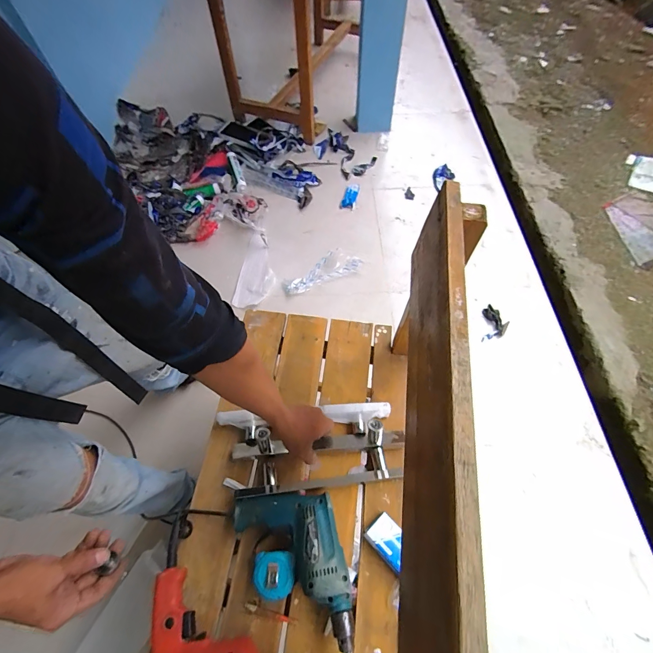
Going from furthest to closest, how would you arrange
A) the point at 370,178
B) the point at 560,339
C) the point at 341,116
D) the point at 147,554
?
1. the point at 341,116
2. the point at 370,178
3. the point at 560,339
4. the point at 147,554

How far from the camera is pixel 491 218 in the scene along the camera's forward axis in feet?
5.077

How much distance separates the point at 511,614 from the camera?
2.701 ft

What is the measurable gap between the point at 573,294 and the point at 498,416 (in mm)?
752

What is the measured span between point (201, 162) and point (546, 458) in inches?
74.16

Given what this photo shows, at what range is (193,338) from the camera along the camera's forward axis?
336 mm

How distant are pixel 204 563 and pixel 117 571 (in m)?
0.161

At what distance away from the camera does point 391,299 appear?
1.340 meters

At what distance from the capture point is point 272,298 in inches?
53.84

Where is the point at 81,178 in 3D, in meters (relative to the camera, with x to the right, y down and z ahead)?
(-0.148, -0.088, 0.209)

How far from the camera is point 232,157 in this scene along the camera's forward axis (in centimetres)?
170.4

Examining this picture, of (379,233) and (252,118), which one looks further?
(252,118)

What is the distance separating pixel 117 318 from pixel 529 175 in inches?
84.40

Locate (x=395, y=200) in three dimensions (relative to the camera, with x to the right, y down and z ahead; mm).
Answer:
(308, -561, 1617)

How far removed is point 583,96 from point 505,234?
54.10 inches

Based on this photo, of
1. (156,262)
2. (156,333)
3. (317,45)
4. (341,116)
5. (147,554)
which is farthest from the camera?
(317,45)

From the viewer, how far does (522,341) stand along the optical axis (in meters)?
1.274

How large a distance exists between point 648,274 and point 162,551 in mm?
2137

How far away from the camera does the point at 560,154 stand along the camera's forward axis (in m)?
1.971

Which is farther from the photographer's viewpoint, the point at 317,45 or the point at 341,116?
the point at 317,45

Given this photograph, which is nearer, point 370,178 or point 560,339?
point 560,339

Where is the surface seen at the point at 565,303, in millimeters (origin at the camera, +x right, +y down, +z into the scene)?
(1010, -88, 1507)

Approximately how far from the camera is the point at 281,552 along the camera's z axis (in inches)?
21.20
